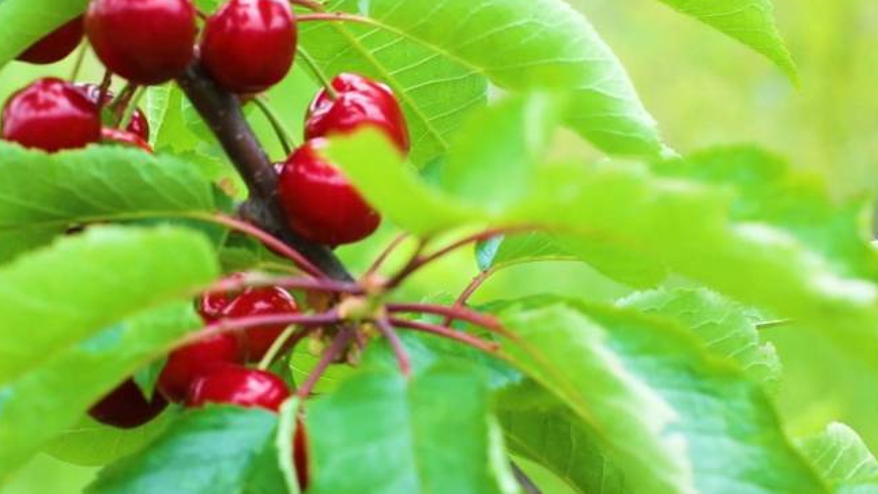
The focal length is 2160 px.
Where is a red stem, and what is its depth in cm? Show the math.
Position in the image: (264, 241)
Edges: (198, 214), (327, 276)
Apparent size = sqrt((327 - 198)^2 + (276 - 214)^2) = 143 px
Real size: about 2.7 cm
Distance = focal length * real size / apparent size = 2160 * 2.7 / 143 = 40.8 cm
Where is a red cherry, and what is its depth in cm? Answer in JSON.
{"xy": [143, 26], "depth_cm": 39.5}
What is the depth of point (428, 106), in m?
0.487
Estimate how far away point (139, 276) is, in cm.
34.8
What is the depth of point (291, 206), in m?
0.417
